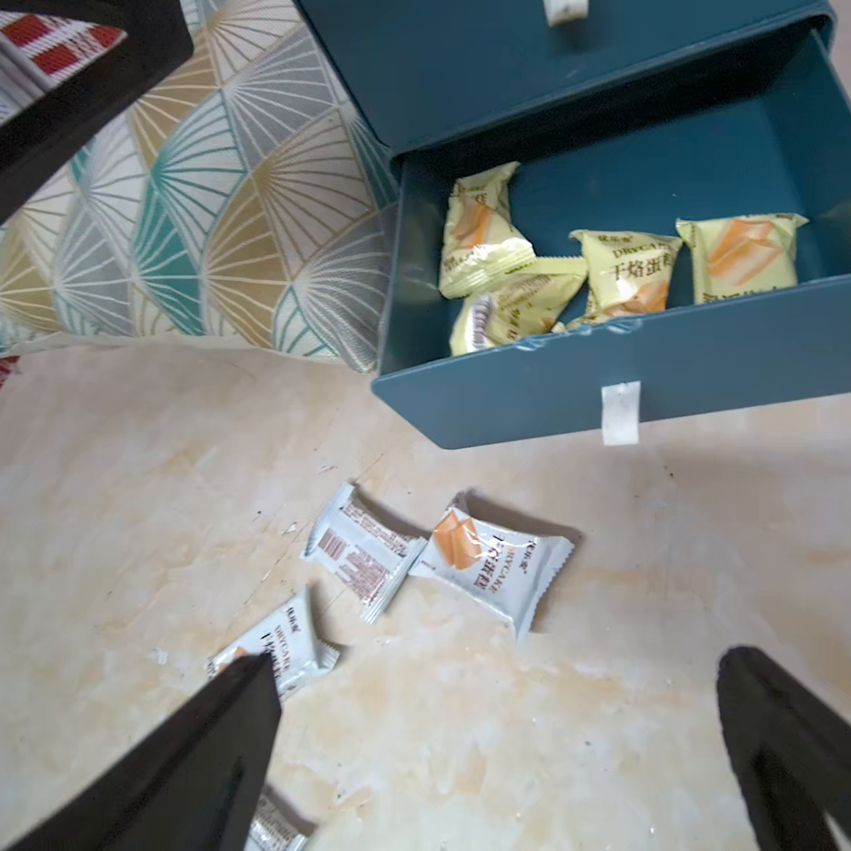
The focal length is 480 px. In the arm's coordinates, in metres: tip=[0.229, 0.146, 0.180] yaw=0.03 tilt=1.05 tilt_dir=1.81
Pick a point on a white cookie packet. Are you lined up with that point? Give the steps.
White cookie packet: pixel (494, 562)
Spot straight below the gripper: (608, 715)
Error right in the picture ≈ -0.052 m
Error up in the picture ≈ 0.069 m
Picture right, in the arm's axes = (cos(yaw), sin(yaw)) = (cos(0.03), sin(0.03)) = (1.000, 0.030)
Picture up, in the arm's axes = (-sin(yaw), cos(yaw)) = (-0.030, 1.000)
Move = error right × picture right + error up × picture up = -0.052 × (1.000, 0.030) + 0.069 × (-0.030, 1.000) = (-0.054, 0.067) m
Target = tip + move = (0.229, 0.146) + (-0.054, 0.067) = (0.175, 0.213) m
Distance to move = √((-0.054)² + 0.067²) = 0.086 m
Lined up (within 0.02 m)? 0.086 ≥ 0.02, so no
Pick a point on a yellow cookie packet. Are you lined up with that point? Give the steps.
Yellow cookie packet: pixel (518, 308)
Spot straight below the gripper: (608, 715)
Error right in the picture ≈ -0.009 m
Error up in the picture ≈ 0.151 m
Picture right, in the arm's axes = (cos(yaw), sin(yaw)) = (cos(0.03), sin(0.03)) = (1.000, 0.030)
Picture up, in the arm's axes = (-sin(yaw), cos(yaw)) = (-0.030, 1.000)
Move = error right × picture right + error up × picture up = -0.009 × (1.000, 0.030) + 0.151 × (-0.030, 1.000) = (-0.014, 0.151) m
Target = tip + move = (0.229, 0.146) + (-0.014, 0.151) = (0.215, 0.297) m
Distance to move = √((-0.014)² + 0.151²) = 0.152 m
Lined up (within 0.02 m)? 0.152 ≥ 0.02, so no
